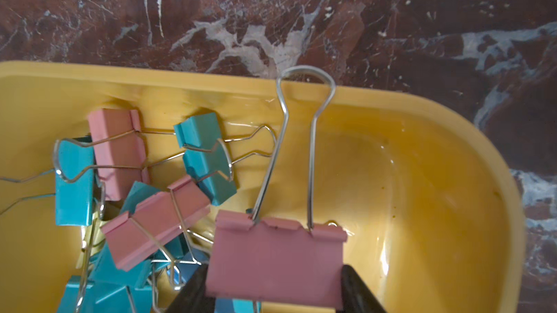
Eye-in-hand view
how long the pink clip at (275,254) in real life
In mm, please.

Approx. 49 millimetres.

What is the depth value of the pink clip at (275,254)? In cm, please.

Approx. 8.7 centimetres.

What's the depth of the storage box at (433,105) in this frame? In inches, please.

Approx. 3.1 inches.

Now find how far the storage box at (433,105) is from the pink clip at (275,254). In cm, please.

Approx. 7.4 centimetres.

